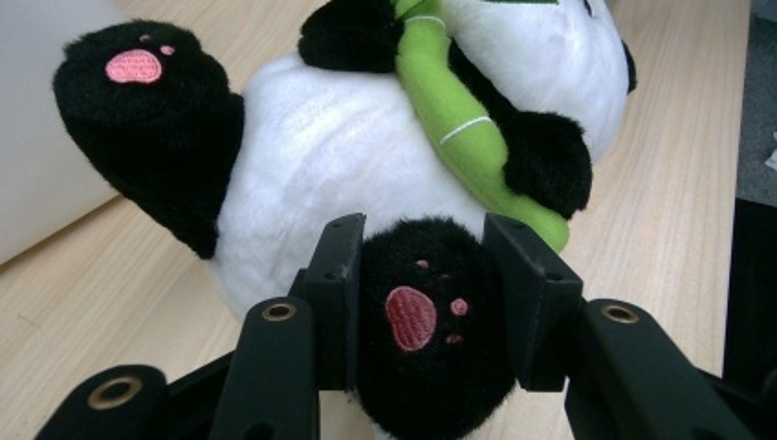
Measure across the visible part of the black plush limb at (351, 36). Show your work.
Actual size ≈ 3.5 cm
Endpoints: (303, 36), (398, 36)
Size in the image = 398 - 303 = 95 px
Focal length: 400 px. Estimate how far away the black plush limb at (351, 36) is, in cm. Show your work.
Depth = focal length * actual size / size in the image = 400 * 3.5 / 95 = 14.7 cm
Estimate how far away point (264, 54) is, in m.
0.305
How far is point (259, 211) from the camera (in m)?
0.128
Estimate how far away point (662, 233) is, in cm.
20.5
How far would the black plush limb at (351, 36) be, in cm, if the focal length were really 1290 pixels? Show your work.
Depth = focal length * actual size / size in the image = 1290 * 3.5 / 95 = 47.5 cm
